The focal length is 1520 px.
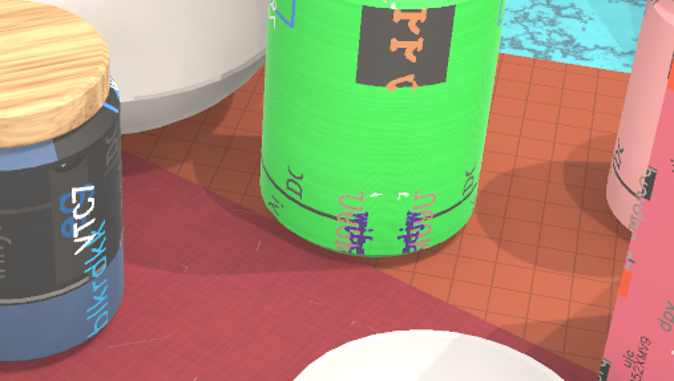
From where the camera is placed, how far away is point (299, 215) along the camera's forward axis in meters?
0.59

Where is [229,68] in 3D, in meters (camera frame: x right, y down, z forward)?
(-0.048, -0.055, 0.684)

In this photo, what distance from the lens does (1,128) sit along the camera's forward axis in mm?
477

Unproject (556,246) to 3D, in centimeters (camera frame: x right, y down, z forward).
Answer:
(8.8, 2.3, 61.9)

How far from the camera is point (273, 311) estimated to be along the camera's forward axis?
57.2 cm

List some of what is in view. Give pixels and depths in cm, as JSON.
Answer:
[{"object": "jar", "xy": [5, 178], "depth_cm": 48.5}]

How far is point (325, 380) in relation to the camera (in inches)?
20.37

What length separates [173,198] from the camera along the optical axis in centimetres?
62.4

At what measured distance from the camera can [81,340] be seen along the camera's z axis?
54.2 cm

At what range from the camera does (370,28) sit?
534 millimetres

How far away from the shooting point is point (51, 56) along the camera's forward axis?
50.2 centimetres
